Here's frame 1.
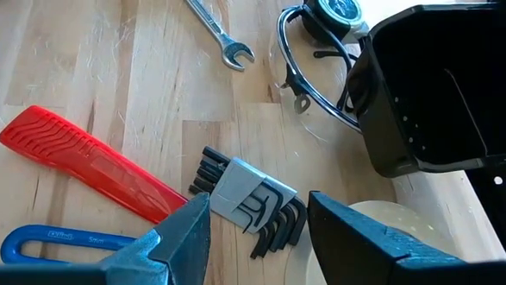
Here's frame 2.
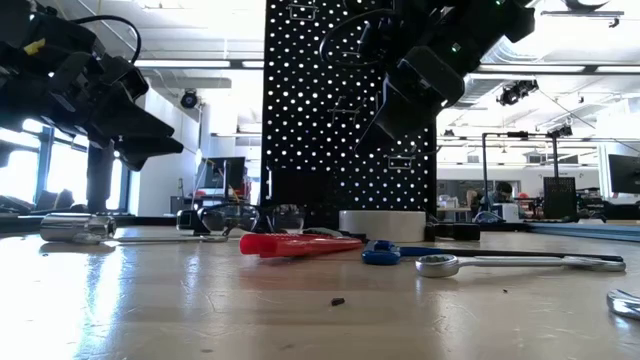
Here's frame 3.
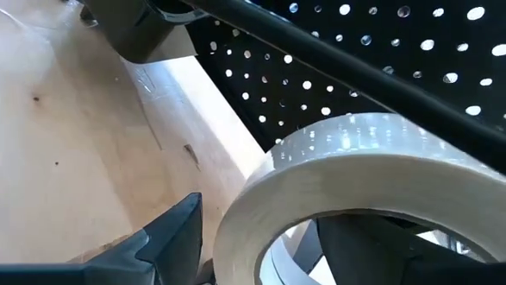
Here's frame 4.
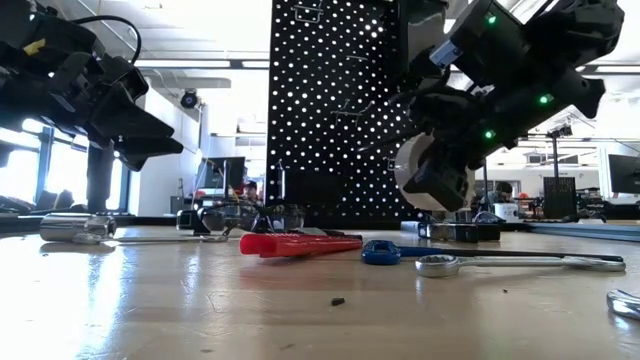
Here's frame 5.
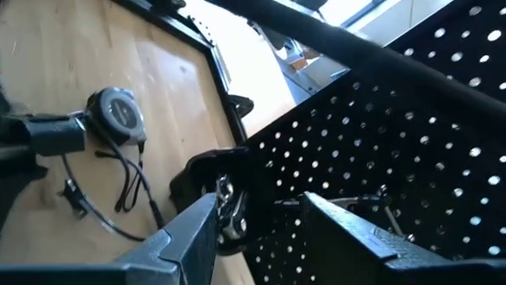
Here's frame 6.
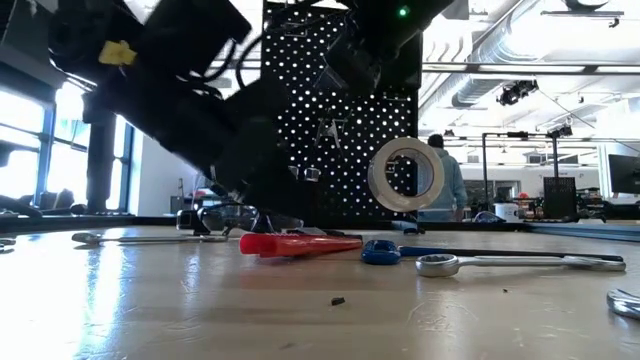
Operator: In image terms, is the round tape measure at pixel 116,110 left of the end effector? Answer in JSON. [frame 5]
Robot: {"estimate": true}
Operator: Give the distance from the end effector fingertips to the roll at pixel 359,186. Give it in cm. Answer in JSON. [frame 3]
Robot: {"estimate_cm": 4.1}
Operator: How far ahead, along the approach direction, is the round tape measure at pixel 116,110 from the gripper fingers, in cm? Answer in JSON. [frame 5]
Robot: {"estimate_cm": 20.0}
